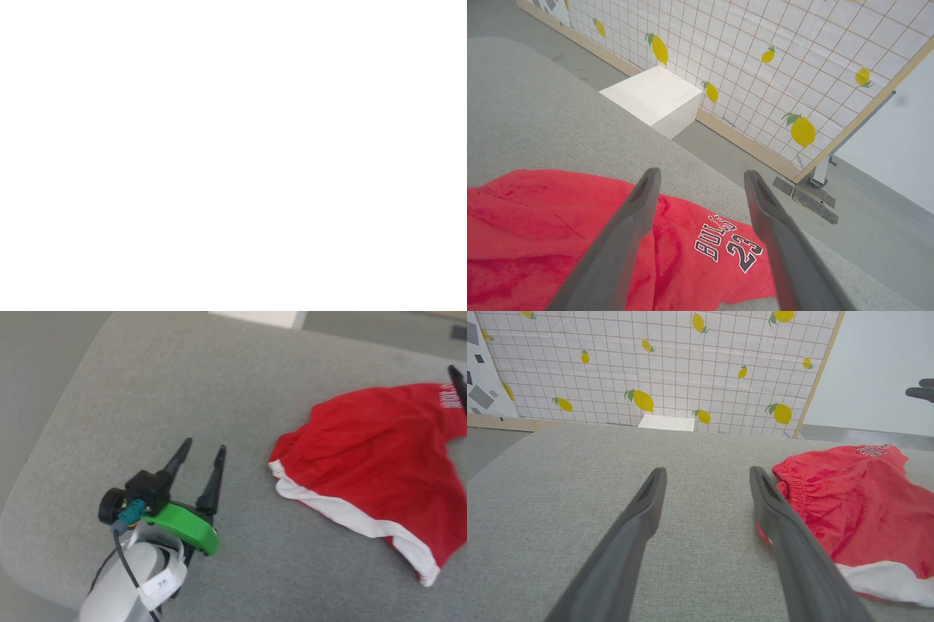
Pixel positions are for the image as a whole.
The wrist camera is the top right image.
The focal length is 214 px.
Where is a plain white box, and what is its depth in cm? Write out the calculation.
Pixel: (653, 96)
Opposite edges: (629, 77), (694, 120)
Size in the image = √((694 - 629)² + (120 - 77)²) = 78 px
True size ≈ 29.1 cm
Distance = focal length × true size / size in the image = 214 × 29.1 / 78 = 79.8 cm
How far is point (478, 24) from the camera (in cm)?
108.9
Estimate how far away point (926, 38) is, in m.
0.41
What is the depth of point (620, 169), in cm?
26.8
